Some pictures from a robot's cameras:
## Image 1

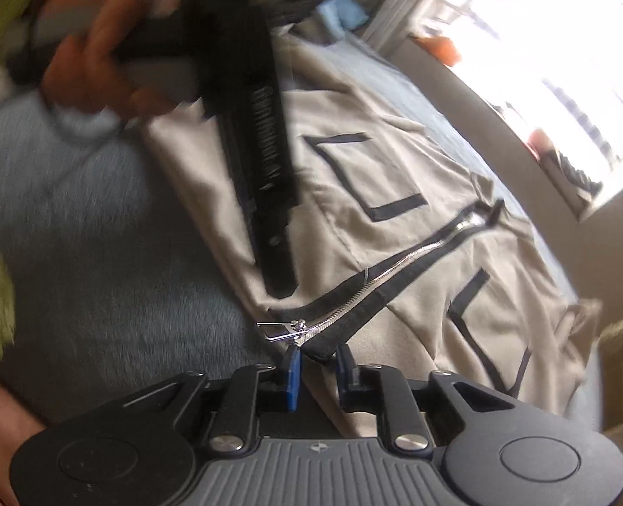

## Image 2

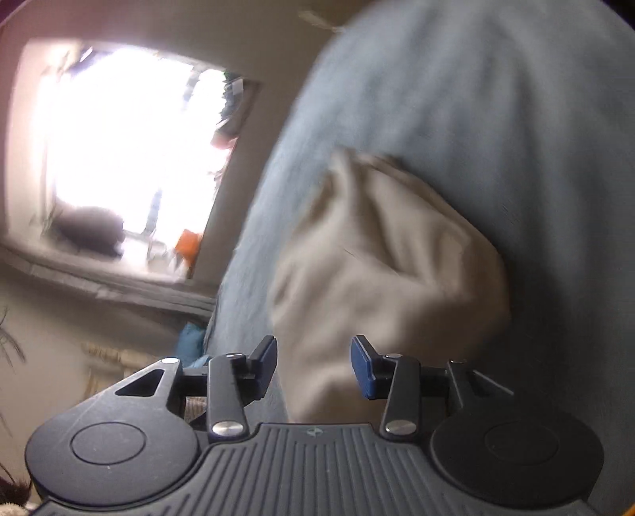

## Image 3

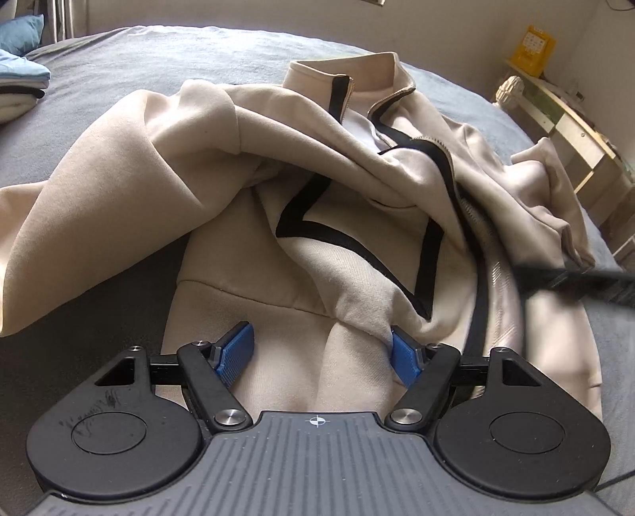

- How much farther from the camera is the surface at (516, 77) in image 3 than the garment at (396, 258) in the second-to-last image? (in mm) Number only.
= 511
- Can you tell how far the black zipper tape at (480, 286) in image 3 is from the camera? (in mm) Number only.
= 202
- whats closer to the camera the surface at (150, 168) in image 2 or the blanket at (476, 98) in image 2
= blanket at (476, 98) in image 2
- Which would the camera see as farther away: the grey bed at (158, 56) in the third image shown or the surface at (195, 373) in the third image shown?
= grey bed at (158, 56) in the third image shown
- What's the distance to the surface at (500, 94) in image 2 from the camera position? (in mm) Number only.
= 156
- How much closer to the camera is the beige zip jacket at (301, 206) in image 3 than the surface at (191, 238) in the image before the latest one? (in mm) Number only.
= 1715
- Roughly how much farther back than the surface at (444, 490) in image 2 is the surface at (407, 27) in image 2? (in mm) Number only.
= 269
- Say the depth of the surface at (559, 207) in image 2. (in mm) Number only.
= 114
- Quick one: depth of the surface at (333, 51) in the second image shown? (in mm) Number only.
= 619
